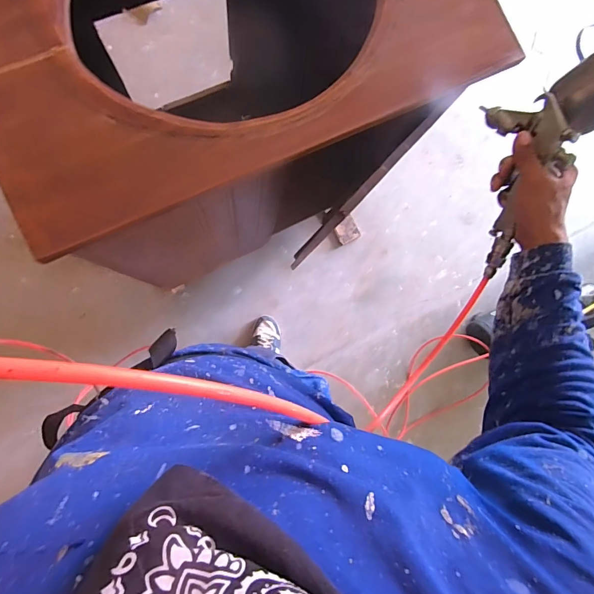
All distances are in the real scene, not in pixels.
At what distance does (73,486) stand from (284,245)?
1.273 meters

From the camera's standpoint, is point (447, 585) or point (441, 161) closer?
point (447, 585)

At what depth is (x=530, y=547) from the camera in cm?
20.6

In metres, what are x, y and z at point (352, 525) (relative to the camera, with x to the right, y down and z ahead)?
(0.030, 0.120, 0.199)

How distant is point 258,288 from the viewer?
1466 millimetres

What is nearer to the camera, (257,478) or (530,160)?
(257,478)

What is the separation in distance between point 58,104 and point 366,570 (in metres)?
0.637

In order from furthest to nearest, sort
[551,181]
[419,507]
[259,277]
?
[259,277] > [551,181] > [419,507]

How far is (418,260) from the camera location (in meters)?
1.632

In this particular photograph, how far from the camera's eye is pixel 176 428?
293mm

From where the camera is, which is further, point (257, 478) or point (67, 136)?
point (67, 136)

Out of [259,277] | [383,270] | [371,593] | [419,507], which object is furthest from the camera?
[383,270]

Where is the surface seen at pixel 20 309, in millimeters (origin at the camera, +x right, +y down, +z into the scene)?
(-979, 42, 1371)

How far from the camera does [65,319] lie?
1425 mm

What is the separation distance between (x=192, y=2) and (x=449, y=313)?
1.743 m

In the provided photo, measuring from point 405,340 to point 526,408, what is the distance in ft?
4.190

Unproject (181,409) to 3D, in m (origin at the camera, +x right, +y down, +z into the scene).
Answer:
(-0.094, 0.092, 0.313)

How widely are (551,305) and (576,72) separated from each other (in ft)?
0.881

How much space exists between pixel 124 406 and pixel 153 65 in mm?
1586

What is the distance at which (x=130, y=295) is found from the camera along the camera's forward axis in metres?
1.455

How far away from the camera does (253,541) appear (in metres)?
0.160

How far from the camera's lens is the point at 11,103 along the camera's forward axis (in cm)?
51.8

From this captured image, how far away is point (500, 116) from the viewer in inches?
18.54
